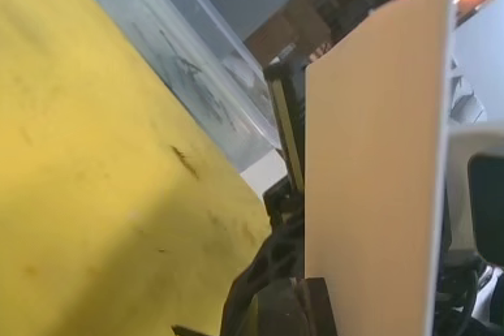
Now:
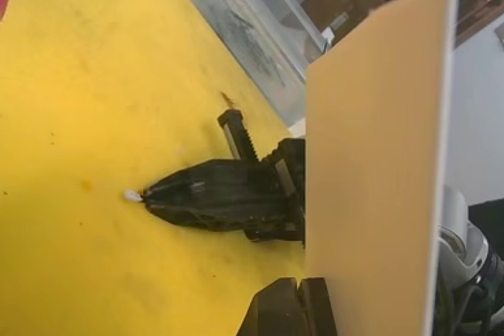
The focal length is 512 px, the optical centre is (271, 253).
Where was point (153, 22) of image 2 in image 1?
[98, 79]
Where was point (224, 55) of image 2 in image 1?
[174, 104]
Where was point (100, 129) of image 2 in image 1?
[46, 204]
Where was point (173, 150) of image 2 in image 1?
[125, 215]
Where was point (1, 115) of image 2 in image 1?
out of view
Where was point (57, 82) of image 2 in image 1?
out of view
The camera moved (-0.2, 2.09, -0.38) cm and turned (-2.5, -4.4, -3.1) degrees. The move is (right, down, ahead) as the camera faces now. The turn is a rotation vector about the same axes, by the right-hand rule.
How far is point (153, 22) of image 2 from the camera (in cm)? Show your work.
Match in image 1: (98, 79)
Lens distortion: small
With the camera's turn undone = (98, 79) rotated by (2.5, 4.4, 3.1) degrees = (148, 50)
Shift in y = 50 - 22 = 28 px
Pixels from centre = 50 - 253 = -203 px
Depth = (focal length * move down - pixels from centre * move ahead) / shift = (512 * 2.09 - (-203) * (-0.38)) / 28 = (1070.08 - 77.14) / 28 = 992.94 / 28 = 35.5 cm
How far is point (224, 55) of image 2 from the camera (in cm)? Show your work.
Match in image 1: (174, 104)
Lens distortion: small
With the camera's turn undone = (174, 104) rotated by (2.5, 4.4, 3.1) degrees = (222, 77)
Shift in y = 77 - 55 = 22 px
Pixels from centre = 77 - 253 = -176 px
Depth = (focal length * move down - pixels from centre * move ahead) / shift = (512 * 2.09 - (-176) * (-0.38)) / 22 = (1070.08 - 66.88) / 22 = 1003.2 / 22 = 45.6 cm
